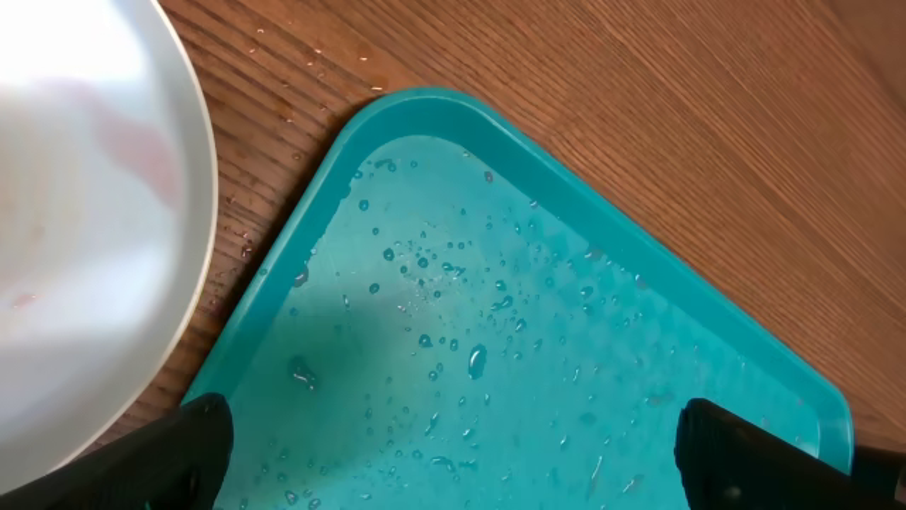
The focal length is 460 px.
In gripper coordinates, how is the white plate at (85,213) offset from the fingertips (cm)? A rough figure will do.
left: 11 centimeters, up: 2 centimeters and forward: 6 centimeters

